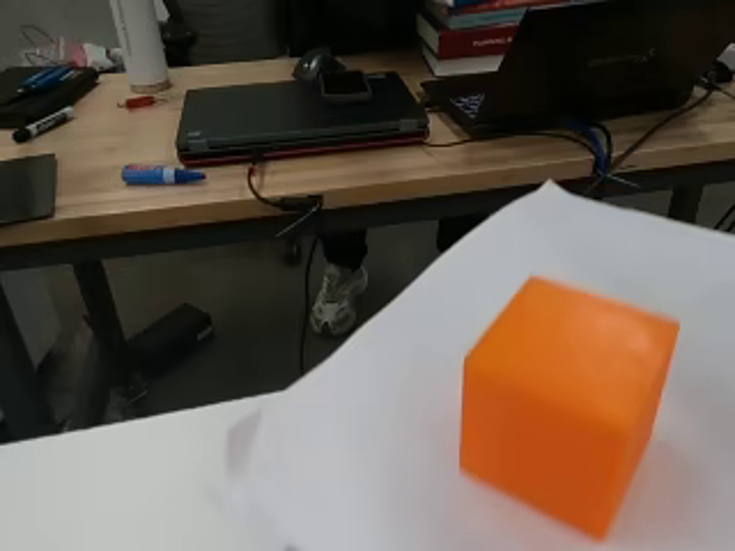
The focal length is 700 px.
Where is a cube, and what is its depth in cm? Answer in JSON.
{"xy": [566, 402], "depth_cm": 15.2}
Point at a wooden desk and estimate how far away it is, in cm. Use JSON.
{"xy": [237, 193], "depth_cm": 92.2}
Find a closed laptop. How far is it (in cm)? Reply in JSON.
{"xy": [299, 111], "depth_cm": 105.4}
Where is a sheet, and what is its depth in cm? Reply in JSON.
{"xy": [380, 437], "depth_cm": 19.6}
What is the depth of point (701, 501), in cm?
17.6
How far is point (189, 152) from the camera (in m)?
0.982
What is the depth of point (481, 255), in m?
0.267
